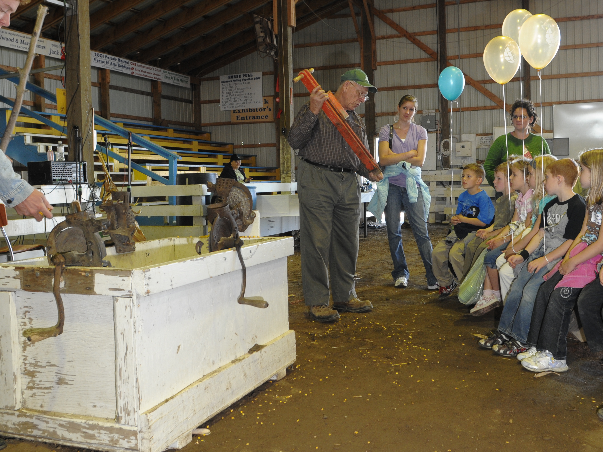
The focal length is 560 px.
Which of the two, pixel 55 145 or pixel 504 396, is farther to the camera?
pixel 55 145

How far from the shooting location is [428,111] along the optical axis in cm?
1384

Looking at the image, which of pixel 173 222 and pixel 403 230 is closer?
pixel 173 222

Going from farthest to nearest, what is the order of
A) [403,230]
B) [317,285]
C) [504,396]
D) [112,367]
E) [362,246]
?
[403,230] → [362,246] → [317,285] → [504,396] → [112,367]

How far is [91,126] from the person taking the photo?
514 centimetres

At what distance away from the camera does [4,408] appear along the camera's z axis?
6.44 feet

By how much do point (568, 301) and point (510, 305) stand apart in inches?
14.7

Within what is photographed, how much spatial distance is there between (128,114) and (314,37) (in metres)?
5.45

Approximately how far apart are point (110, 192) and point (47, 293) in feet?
2.27

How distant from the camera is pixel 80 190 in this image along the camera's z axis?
4688mm

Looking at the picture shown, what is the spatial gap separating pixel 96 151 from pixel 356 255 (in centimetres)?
333

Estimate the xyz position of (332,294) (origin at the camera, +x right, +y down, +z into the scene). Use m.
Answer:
(0.22, 0.47, 3.87)

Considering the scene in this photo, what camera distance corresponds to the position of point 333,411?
218 centimetres

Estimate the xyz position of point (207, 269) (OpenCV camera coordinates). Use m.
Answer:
(-0.33, 0.15, 2.01)

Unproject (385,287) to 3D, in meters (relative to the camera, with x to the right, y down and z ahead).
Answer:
(0.70, 0.51, 4.69)

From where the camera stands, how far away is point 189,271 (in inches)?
75.4

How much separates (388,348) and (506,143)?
2040mm

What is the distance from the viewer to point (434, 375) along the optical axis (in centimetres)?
254

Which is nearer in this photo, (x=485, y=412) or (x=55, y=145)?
(x=485, y=412)

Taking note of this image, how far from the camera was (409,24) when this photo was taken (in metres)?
14.0

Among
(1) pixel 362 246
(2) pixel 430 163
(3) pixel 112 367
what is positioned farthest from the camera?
(2) pixel 430 163

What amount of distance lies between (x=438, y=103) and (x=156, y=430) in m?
13.1

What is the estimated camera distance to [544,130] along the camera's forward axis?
12.9 m
